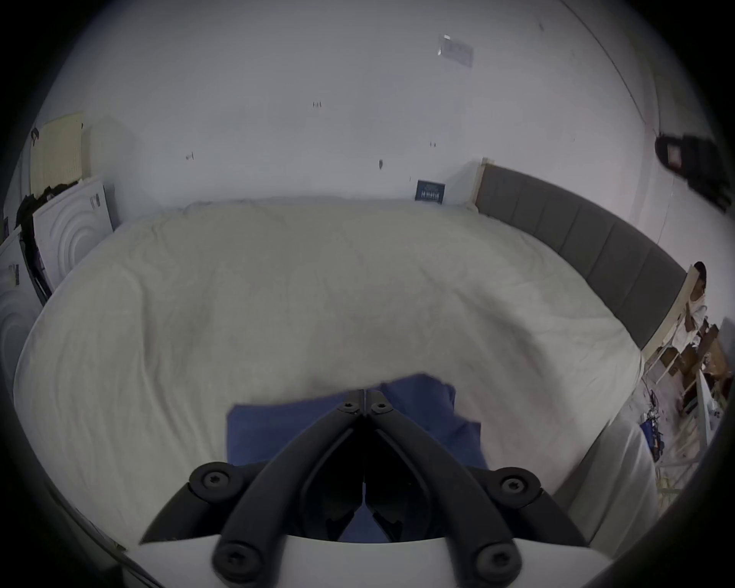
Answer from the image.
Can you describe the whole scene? A black gripper reaches over a bed covered with a pale sheet, with a piece of blue fabric lying just under its jaws. The bed stands against a plain white wall and has a grey headboard on the right. White panels with round designs lean at the left, and a cluttered area with a person can be seen at the far right.
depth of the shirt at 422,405 0.222 m.
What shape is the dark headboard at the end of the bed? It is a long rectangular panel, which looks curved through the wide-angle lens.
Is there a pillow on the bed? No, there is no pillow on the bed.
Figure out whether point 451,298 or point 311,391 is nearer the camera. Point 311,391.
